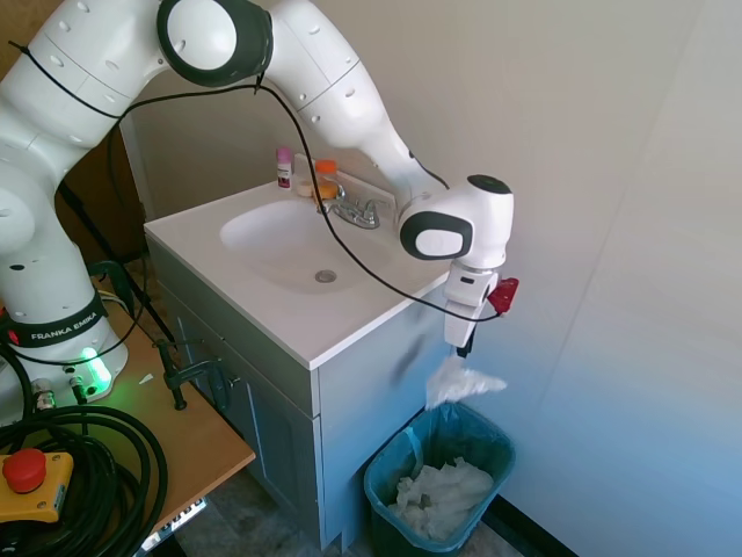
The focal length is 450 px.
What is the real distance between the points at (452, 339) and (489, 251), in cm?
15.3
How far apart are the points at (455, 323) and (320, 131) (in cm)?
35.2
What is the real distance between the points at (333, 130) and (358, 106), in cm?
4.5
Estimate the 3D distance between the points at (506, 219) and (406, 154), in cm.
19.1
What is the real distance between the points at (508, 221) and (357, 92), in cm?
29.2
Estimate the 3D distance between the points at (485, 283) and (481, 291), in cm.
1.7
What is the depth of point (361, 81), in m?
0.564
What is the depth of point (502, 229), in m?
0.684
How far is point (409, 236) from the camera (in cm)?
67.8
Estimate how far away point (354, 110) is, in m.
0.570
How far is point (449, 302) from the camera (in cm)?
72.2
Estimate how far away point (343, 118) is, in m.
0.573
